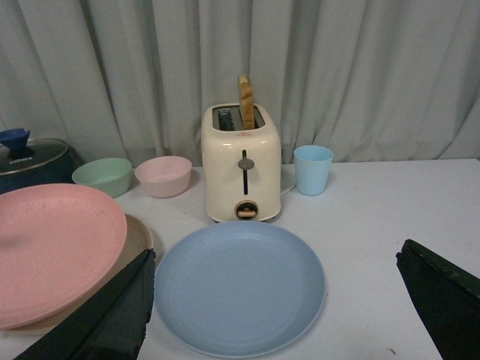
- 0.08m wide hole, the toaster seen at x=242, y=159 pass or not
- Nope.
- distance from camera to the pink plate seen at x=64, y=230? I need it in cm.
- Estimated at 43.9cm.
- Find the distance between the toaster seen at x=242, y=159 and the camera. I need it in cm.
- It's roughly 44.8cm from the lens.
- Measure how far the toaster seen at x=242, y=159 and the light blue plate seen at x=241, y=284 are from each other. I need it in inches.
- My estimate is 7.1in.
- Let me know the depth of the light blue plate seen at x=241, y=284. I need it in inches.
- Roughly 16.3in.
